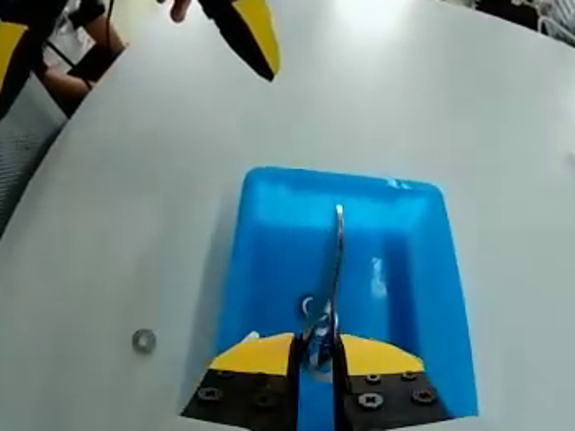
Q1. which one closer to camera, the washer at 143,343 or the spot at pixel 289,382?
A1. The spot at pixel 289,382.

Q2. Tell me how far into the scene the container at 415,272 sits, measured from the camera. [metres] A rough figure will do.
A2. 0.22 metres.

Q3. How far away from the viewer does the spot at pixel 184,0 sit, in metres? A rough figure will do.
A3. 0.21 metres.

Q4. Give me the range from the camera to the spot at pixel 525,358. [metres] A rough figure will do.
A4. 0.19 metres.

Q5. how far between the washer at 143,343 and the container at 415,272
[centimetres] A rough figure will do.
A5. 18 centimetres.

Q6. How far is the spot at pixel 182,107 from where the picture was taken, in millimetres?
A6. 313 millimetres.

